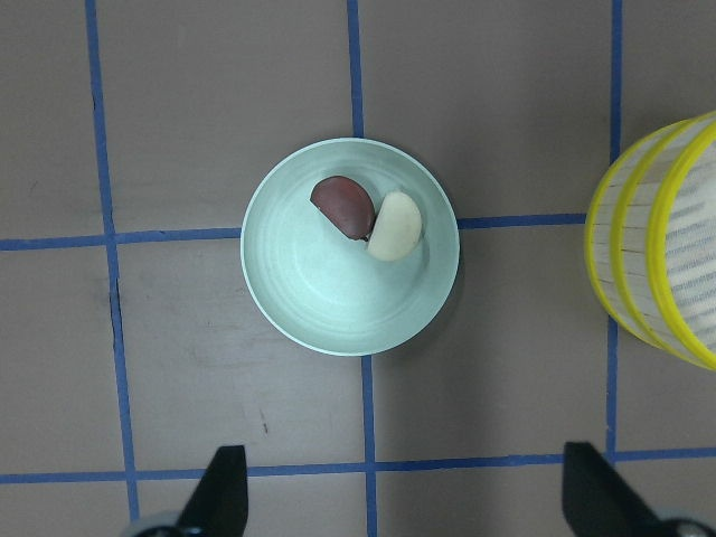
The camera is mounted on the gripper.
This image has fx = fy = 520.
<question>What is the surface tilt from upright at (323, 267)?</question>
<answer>Roughly 89 degrees.</answer>
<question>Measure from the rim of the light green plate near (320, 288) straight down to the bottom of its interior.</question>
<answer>Roughly 0.9 in.</answer>
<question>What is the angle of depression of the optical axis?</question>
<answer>Roughly 84 degrees.</answer>
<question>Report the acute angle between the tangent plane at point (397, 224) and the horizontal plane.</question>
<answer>Roughly 7 degrees.</answer>
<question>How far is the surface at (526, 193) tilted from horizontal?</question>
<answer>Roughly 0 degrees.</answer>
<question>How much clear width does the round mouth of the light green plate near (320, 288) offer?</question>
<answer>Roughly 7.5 in.</answer>
